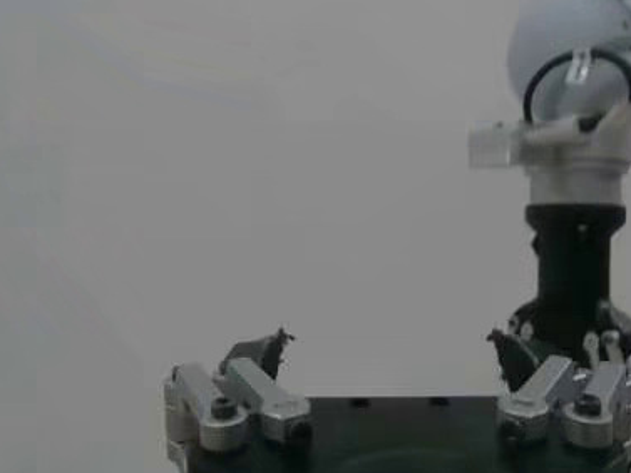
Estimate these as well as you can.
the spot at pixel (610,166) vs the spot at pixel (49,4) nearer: the spot at pixel (610,166)
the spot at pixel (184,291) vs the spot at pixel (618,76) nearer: the spot at pixel (618,76)
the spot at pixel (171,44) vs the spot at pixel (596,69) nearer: the spot at pixel (596,69)
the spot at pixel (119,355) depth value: 72cm
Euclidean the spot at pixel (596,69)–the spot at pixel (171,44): 54cm
